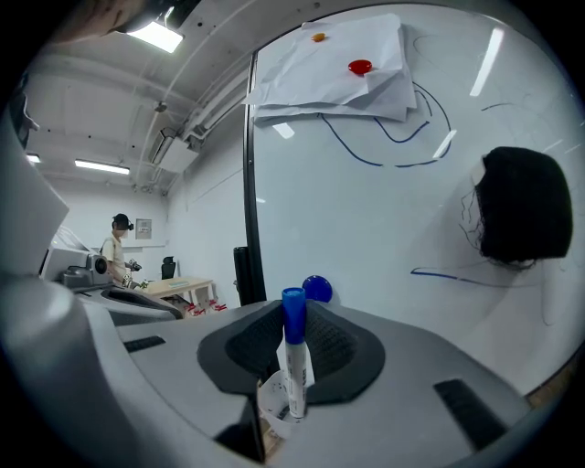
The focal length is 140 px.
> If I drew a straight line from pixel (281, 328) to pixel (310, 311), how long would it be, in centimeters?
About 3.0 cm.
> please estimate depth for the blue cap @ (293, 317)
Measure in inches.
I'd estimate 3.8 in.
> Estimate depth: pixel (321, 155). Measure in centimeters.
It's roughly 12.7 cm from the lens.
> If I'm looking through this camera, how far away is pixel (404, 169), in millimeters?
It's roughly 90 mm from the lens.
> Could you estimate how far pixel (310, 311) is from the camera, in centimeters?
Estimated at 9.2 cm.
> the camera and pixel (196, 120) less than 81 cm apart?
No
